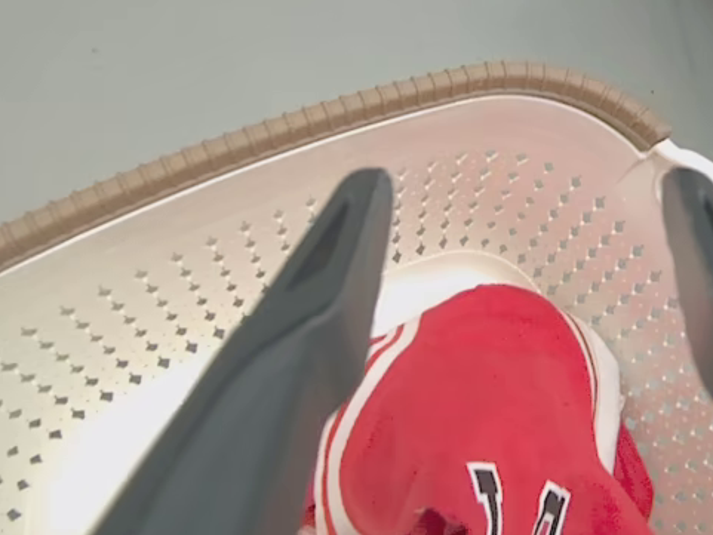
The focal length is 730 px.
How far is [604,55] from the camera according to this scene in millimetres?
436

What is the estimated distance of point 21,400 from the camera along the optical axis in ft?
1.019

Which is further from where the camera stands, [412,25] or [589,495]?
[412,25]

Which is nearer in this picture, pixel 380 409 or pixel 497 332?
pixel 380 409

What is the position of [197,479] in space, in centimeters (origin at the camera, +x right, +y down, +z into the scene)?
(-1.3, 1.8, 7.1)

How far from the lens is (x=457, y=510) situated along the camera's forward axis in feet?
0.701

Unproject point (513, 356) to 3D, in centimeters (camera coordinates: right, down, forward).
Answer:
(6.0, 3.5, 28.1)

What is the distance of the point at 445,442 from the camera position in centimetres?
23.2

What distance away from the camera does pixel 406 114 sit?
258 millimetres

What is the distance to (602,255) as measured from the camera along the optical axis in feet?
0.995

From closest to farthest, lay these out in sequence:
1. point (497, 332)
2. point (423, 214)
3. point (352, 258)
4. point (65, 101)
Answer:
point (352, 258) < point (497, 332) < point (423, 214) < point (65, 101)

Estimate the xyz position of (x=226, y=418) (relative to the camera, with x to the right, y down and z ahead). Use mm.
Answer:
(-11, 14, 76)

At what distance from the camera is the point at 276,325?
0.280 ft

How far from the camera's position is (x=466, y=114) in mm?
265

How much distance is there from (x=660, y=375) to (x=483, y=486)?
128mm

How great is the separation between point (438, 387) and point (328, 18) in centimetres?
26.8

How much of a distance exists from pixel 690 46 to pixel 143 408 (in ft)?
1.245

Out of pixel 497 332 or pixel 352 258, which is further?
pixel 497 332

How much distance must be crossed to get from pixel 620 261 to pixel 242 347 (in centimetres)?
24.4

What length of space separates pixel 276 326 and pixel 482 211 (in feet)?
0.847

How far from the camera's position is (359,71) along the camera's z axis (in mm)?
433

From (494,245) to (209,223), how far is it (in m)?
0.141

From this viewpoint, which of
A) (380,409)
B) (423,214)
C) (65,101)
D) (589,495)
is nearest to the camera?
(589,495)
